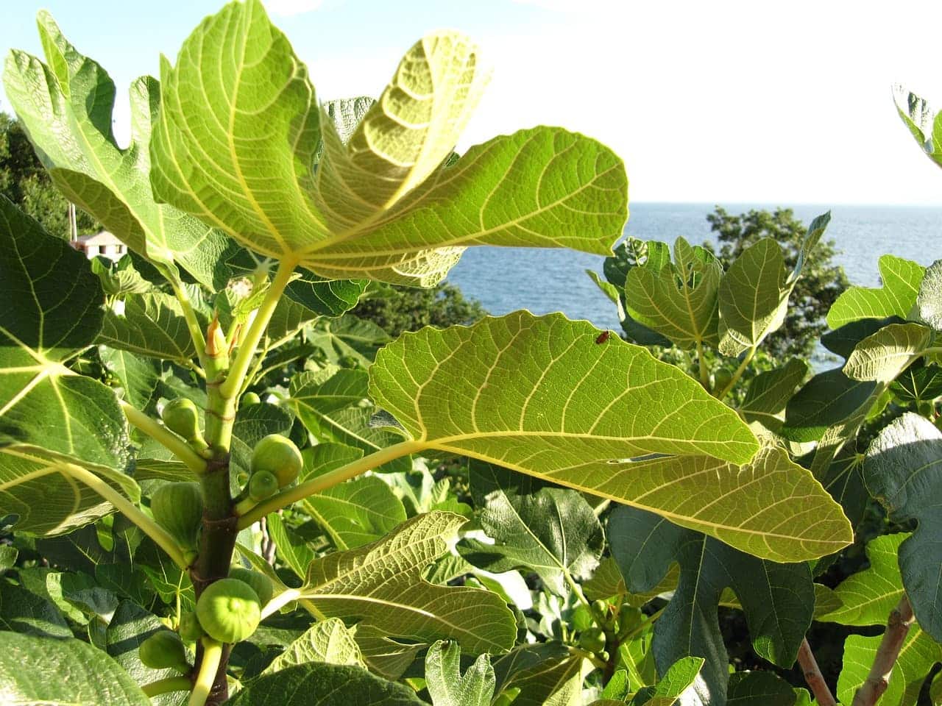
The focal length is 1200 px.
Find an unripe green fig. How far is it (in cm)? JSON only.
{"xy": [229, 610], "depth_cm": 51.3}
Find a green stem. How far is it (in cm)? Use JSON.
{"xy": [328, 481], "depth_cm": 55.3}
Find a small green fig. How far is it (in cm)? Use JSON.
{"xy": [179, 510], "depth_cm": 54.7}
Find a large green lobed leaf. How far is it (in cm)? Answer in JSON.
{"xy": [603, 429], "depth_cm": 53.1}
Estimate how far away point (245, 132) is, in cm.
46.9
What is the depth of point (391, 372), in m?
0.541
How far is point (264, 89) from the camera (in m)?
0.453
